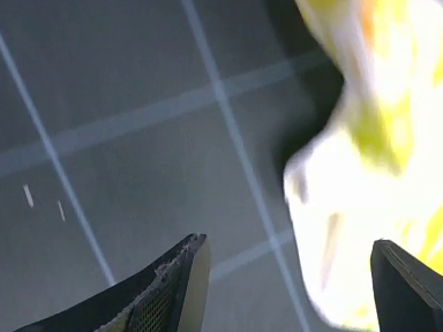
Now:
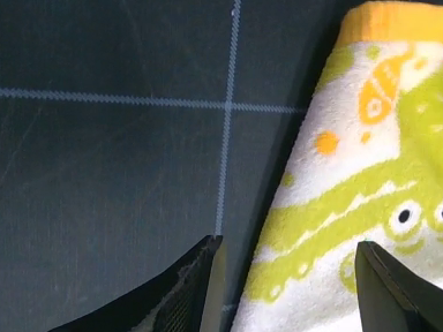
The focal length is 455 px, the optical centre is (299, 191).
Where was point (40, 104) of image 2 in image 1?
out of view
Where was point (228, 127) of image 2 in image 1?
out of view
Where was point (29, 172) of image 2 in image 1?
out of view
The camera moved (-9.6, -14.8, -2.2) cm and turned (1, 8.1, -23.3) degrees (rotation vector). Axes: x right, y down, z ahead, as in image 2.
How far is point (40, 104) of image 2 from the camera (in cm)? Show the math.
In image 1: out of view, so can't triangulate
Estimated depth ~ 17.3 cm
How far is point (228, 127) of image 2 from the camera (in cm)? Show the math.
In image 1: out of view, so can't triangulate
Estimated depth ~ 21.7 cm
